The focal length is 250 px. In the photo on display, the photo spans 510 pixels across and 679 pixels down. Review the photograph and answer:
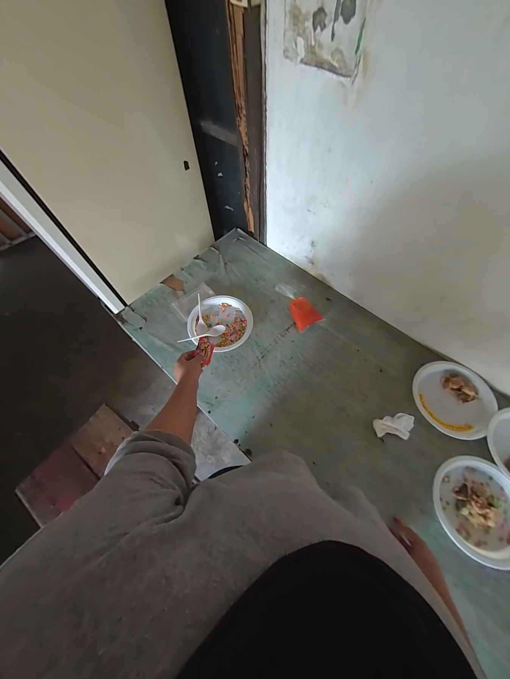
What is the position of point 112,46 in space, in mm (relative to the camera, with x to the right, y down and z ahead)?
(-385, -791, 670)

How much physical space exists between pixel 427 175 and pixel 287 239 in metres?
0.47

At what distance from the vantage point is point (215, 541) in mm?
204

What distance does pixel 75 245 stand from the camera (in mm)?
733

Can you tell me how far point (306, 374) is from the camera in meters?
0.74

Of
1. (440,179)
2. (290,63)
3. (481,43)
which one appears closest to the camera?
(481,43)

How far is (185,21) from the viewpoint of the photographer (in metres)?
0.61

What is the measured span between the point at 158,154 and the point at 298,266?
0.63 m

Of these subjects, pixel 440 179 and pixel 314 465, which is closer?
pixel 440 179

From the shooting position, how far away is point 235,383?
73.4cm

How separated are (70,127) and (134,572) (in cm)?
96.1

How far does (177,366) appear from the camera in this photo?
62.6 centimetres

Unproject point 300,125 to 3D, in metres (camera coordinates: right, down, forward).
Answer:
(0.105, -0.493, 0.573)

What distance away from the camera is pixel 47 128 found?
61.2 centimetres

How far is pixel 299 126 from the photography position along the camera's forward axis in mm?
575

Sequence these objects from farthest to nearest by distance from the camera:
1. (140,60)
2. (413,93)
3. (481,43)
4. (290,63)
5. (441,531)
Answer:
(140,60) → (441,531) → (290,63) → (413,93) → (481,43)

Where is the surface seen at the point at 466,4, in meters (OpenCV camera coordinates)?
(0.265, -0.421, 0.312)

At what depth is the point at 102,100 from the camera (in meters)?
0.70

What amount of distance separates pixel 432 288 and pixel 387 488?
0.50m

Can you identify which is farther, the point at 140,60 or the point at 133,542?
the point at 140,60

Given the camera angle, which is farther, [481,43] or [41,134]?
[41,134]

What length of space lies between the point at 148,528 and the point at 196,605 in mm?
61

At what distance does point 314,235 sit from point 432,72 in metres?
0.42
